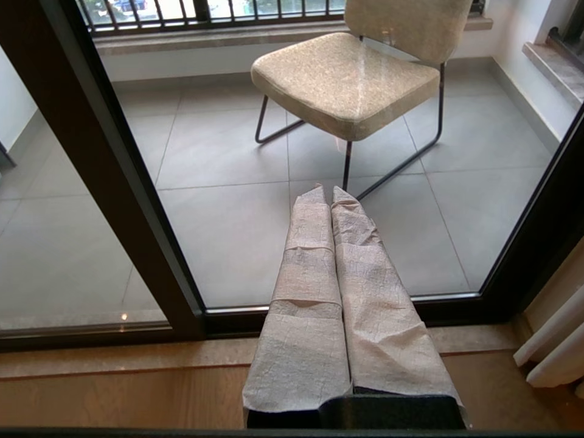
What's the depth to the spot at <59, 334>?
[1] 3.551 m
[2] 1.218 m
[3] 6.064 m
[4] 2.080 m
[2]

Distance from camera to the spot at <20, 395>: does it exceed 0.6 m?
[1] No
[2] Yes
[2]

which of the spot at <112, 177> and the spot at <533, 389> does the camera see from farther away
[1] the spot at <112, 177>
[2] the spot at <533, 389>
[2]

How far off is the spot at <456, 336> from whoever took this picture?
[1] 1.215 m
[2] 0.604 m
[1]

